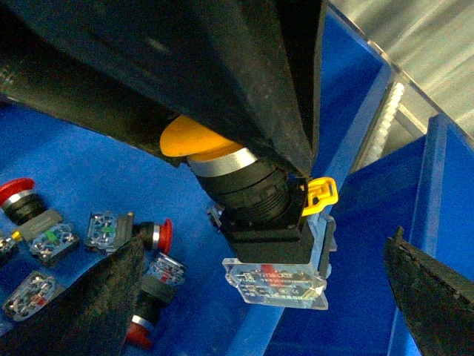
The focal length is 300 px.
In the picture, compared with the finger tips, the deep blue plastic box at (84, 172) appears higher.
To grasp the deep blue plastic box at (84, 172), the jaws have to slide left.
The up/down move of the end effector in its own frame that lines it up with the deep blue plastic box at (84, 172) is 3.2 in down.
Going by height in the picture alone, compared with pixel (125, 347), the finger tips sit higher.
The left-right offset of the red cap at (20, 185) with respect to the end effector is 7.9 in left.
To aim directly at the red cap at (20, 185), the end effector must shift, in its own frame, down.
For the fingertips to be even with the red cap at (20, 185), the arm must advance 5.7 in.
